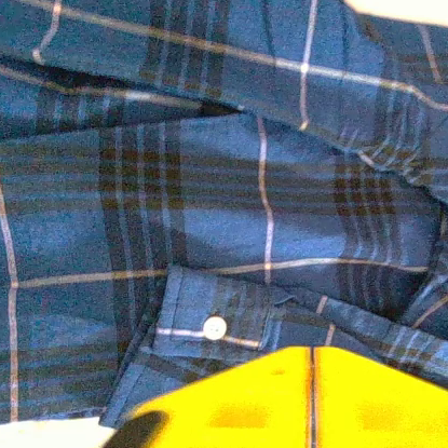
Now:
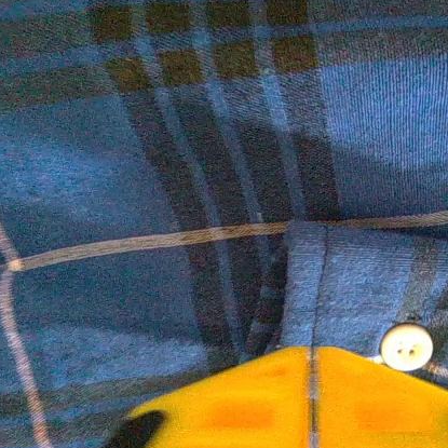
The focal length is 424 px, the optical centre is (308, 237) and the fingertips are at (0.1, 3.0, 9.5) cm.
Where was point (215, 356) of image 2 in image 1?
[121, 332]
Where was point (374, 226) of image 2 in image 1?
[203, 272]
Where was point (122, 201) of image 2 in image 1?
[86, 255]
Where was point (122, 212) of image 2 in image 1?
[84, 260]
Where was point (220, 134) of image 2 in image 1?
[141, 228]
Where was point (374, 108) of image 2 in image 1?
[204, 223]
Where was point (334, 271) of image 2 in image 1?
[185, 286]
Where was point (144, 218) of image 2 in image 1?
[94, 264]
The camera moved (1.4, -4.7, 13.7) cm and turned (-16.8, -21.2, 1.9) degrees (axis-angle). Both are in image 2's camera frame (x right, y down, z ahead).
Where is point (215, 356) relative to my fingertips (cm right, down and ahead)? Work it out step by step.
Match in image 1: (121, 332)
Lens distortion: small
Without the rotation = (121, 332) rotated by (16.8, 21.2, -1.9) degrees = (293, 205)
Parallax in y = 205 - 356 = -151 px
Pixels from centre = 205 - 237 = -32 px
Depth = (focal length * move down - pixels from centre * move ahead) / parallax = (424 * (-4.7) - (-32) * 13.7) / (-151) = (-1992.8 - (-438.4)) / (-151) = -1554.4 / (-151) = 10.3 cm
Right of the camera = (x - centre x) * depth / focal length = (215 - 308) * 10.3 / 424 = -2.3 cm
Down from the camera = (y - centre y) * depth / focal length = (356 - 237) * 10.3 / 424 = 2.9 cm
From the fingertips = (right, down, depth) - fingertips = (-2.3, 2.9, 10.3) - (0.1, 3.0, 9.5) = (-2.4, -0.1, 0.8) cm
Between the fingers? maybe
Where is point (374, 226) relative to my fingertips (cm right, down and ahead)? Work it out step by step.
Match in image 1: (203, 272)
Lens distortion: small
Without the rotation = (203, 272) rotated by (16.8, 21.2, -1.9) degrees = (362, 146)
Parallax in y = 146 - 226 = -80 px
Pixels from centre = 146 - 237 = -91 px
Depth = (focal length * move down - pixels from centre * move ahead) / parallax = (424 * (-4.7) - (-91) * 13.7) / (-80) = (-1992.8 - (-1246.7)) / (-80) = -746.1 / (-80) = 9.3 cm
Right of the camera = (x - centre x) * depth / focal length = (374 - 308) * 9.3 / 424 = 1.4 cm
Down from the camera = (y - centre y) * depth / focal length = (226 - 237) * 9.3 / 424 = -0.2 cm
From the fingertips = (right, down, depth) - fingertips = (1.4, -0.2, 9.3) - (0.1, 3.0, 9.5) = (1.3, -3.2, -0.2) cm
Between the fingers? no
